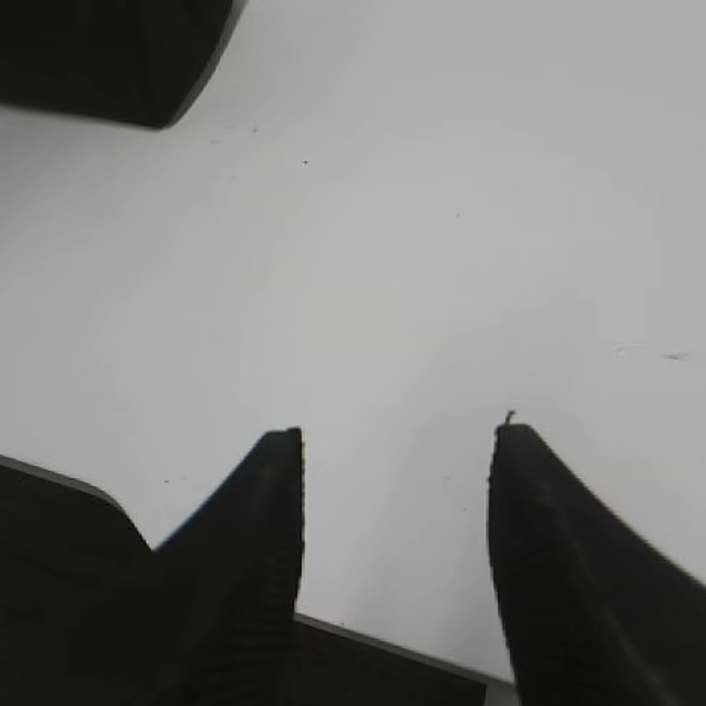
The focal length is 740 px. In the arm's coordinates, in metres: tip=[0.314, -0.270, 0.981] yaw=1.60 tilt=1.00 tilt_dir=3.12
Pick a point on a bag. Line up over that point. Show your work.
Bag: at (88, 61)
Going straight down, the gripper lands at: (352, 679)
Error right in the image ≈ -0.156 m
Error up in the image ≈ 0.311 m
Image right, in the arm's axes = (cos(yaw), sin(yaw)) = (cos(1.60), sin(1.60)) = (-0.029, 1.000)
Image up, in the arm's axes = (-sin(yaw), cos(yaw)) = (-1.000, -0.029)
Move = error right * image right + error up * image up = -0.156 * (-0.029, 1.000) + 0.311 * (-1.000, -0.029) = (-0.306, -0.165) m
Goal = tip + move = (0.314, -0.270) + (-0.306, -0.165) = (0.008, -0.435) m
Length of the move = sqrt((-0.306)^2 + (-0.165)^2) = 0.348 m
Lined up before moving (within 0.02 m)? 0.348 >= 0.02, so no
